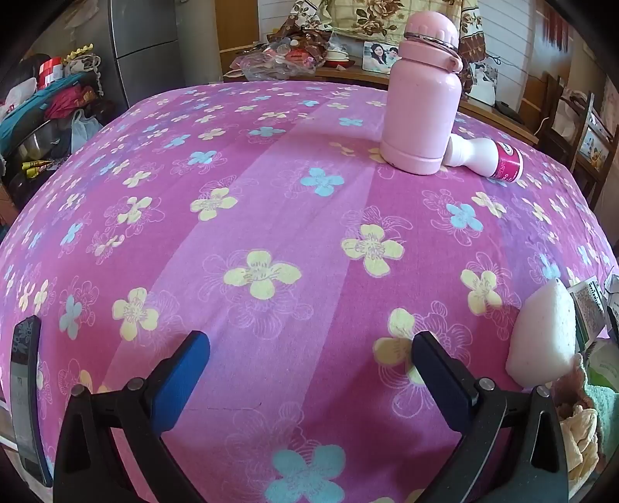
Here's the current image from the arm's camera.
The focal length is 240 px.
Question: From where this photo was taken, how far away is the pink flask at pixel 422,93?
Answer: I'd say 139 millimetres.

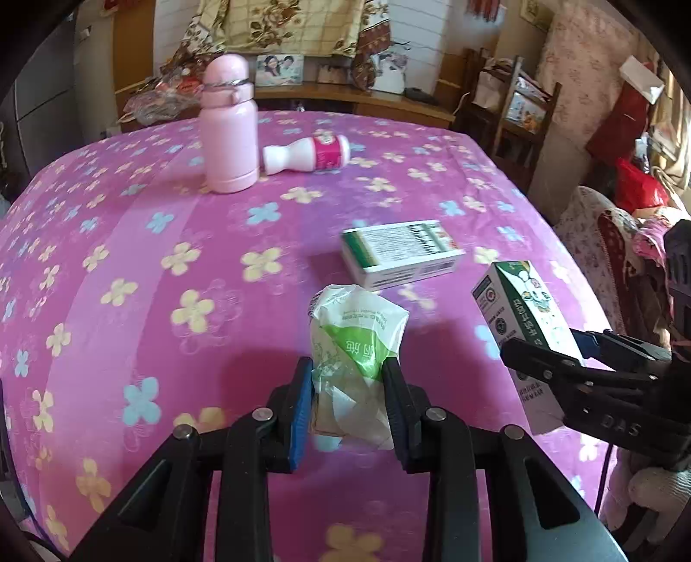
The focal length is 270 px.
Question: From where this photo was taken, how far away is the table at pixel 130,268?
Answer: I'd say 196 millimetres.

